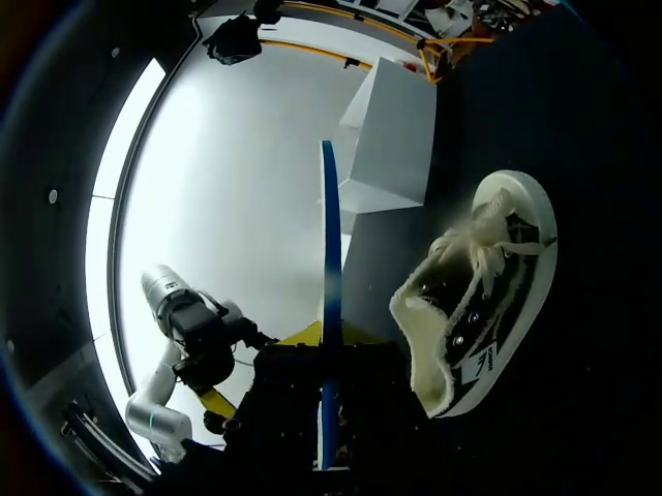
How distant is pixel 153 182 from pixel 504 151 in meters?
1.993

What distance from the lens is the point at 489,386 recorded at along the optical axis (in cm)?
12.7

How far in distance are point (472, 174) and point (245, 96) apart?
5.582ft

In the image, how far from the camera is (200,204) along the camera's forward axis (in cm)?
137.0

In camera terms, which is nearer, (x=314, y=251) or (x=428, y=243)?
(x=428, y=243)

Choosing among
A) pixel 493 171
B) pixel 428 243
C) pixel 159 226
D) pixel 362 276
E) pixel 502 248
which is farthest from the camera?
pixel 159 226

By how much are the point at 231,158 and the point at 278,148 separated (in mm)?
356

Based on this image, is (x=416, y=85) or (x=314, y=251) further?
(x=314, y=251)

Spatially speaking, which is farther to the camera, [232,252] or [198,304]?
[232,252]

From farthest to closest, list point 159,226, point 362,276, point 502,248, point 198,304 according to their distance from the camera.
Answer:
point 159,226 → point 362,276 → point 198,304 → point 502,248

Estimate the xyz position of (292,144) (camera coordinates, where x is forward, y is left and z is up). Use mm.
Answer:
(1410, 283, 716)

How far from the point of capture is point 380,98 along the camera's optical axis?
0.317 meters

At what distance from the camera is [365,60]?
129.2 cm

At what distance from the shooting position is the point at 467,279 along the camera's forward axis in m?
0.137

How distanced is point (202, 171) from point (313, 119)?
2.957 feet

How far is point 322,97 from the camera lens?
1360 mm

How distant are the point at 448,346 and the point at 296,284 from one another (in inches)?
60.25

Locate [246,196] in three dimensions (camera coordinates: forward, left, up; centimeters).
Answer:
(143.2, 60.2, 34.4)

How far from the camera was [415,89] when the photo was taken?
33.0cm

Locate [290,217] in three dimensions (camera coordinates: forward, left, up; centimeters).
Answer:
(150.8, 29.6, 19.8)

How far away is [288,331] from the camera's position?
164.5cm

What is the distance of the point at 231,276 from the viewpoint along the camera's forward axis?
1.492 meters

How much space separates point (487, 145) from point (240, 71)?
1.889 meters
